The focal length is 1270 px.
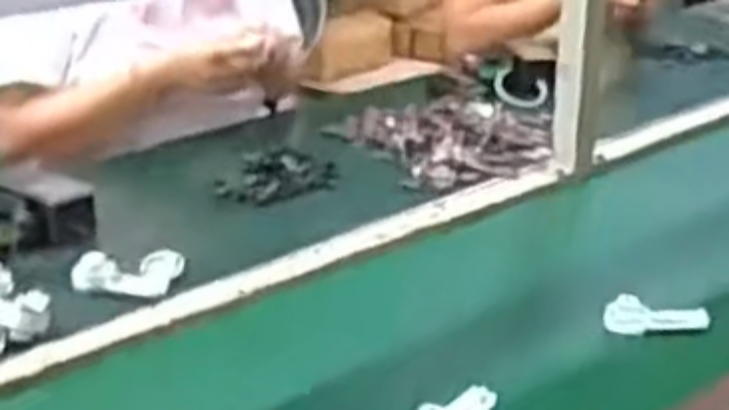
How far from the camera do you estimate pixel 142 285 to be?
1200 millimetres

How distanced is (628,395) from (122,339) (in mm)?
426

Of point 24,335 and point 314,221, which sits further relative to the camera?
point 314,221

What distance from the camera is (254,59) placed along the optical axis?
5.049ft

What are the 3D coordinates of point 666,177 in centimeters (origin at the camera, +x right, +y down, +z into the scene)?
(35.5, -3.3, 148.0)

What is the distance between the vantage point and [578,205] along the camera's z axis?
55.83 inches

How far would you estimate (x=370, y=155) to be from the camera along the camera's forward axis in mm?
1523

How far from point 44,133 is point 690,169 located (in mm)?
777

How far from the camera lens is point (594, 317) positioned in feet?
3.774

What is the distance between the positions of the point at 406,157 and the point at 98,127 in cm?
38.9

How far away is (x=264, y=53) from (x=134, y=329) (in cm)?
54.7

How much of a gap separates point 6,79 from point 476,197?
58.9 cm

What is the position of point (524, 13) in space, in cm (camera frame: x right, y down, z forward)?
(25.7, -30.8, 204.1)

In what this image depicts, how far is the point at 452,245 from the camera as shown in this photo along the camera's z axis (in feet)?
4.355

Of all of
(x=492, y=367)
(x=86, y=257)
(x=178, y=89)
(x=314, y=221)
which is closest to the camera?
(x=492, y=367)

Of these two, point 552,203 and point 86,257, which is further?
point 552,203

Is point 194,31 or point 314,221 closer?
point 314,221

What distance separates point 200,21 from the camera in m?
1.680

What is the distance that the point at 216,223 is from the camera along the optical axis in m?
1.339

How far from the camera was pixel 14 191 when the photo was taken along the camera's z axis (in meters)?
1.338

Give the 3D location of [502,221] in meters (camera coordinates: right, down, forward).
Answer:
(0.151, 0.017, 1.392)

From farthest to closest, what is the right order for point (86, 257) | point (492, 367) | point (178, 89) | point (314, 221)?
1. point (178, 89)
2. point (314, 221)
3. point (86, 257)
4. point (492, 367)

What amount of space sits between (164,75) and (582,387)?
68.1 cm
